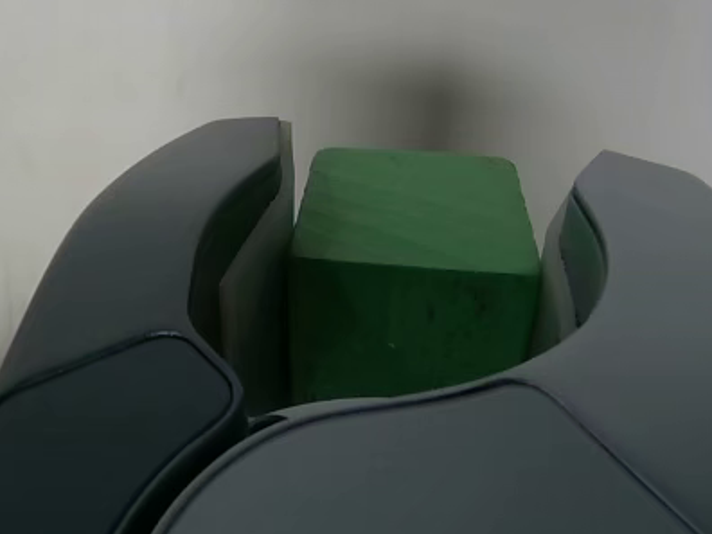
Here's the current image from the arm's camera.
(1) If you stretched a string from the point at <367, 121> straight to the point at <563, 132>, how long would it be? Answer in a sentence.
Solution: The direct distance between the point at <367, 121> and the point at <563, 132> works out to 7.9 cm.
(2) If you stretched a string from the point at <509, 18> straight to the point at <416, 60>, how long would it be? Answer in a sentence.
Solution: The direct distance between the point at <509, 18> and the point at <416, 60> works out to 3.7 cm.
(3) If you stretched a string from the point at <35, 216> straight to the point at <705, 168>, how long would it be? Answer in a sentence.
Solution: The direct distance between the point at <35, 216> and the point at <705, 168> works out to 28.5 cm.
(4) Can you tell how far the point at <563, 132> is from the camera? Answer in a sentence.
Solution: The photo places the point at <563, 132> at a depth of 29.0 cm.
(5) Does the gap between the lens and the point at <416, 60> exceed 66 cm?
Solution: No
